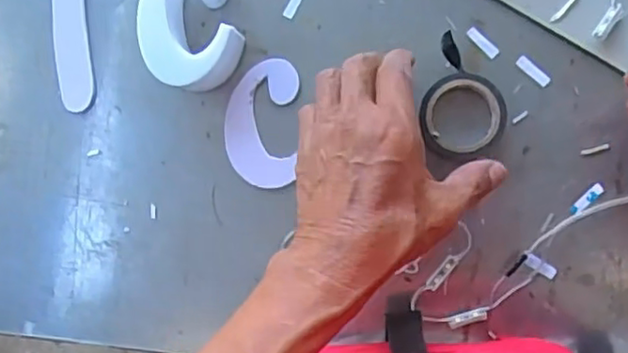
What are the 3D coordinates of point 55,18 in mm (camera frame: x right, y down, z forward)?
(-193, -118, 489)

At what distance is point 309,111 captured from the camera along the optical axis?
0.408 meters

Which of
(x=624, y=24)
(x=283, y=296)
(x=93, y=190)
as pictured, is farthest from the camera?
(x=93, y=190)

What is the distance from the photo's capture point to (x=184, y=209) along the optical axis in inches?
18.76

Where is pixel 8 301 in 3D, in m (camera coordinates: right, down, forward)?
(-0.232, 0.095, 0.497)

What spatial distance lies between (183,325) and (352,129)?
0.211 metres

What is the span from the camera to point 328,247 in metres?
0.347

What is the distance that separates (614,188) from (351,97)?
195 mm

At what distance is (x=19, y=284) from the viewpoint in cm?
49.7

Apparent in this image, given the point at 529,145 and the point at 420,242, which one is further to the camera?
the point at 529,145

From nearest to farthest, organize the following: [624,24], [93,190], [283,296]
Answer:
[283,296]
[624,24]
[93,190]

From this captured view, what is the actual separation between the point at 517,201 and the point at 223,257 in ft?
0.688

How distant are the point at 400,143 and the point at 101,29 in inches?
10.26

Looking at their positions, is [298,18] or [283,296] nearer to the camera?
[283,296]

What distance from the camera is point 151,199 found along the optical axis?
48.0 centimetres

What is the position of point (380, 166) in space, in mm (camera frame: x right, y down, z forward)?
(36, -6, 355)

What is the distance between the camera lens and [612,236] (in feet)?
1.430

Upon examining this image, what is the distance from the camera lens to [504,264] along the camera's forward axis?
444mm

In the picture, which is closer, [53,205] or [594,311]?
[594,311]

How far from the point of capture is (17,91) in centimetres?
49.4

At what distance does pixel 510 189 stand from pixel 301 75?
165 millimetres

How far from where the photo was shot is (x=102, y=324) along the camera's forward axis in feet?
1.585

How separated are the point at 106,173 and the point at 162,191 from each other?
1.75 inches
